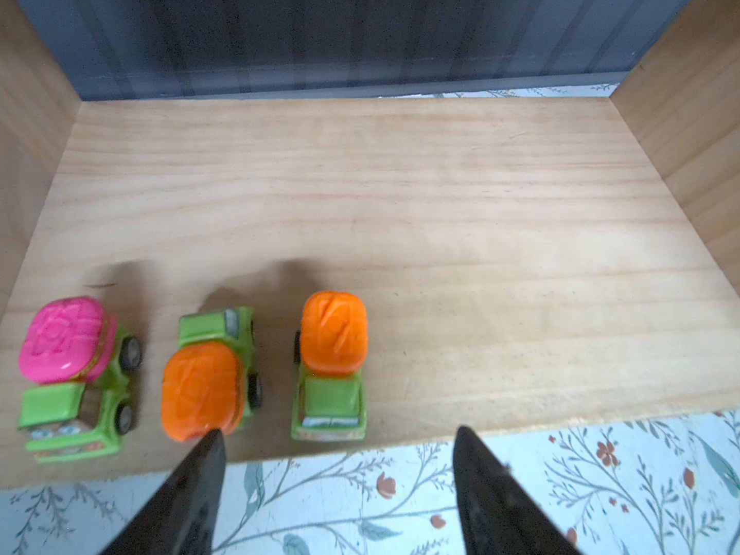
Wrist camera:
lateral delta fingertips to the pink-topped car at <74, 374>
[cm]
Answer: left by 9.1
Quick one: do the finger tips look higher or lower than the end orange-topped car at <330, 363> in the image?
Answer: lower
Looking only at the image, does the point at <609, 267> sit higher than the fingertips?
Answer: yes
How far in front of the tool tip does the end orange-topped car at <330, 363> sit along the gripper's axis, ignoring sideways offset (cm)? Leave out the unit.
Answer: 3.3
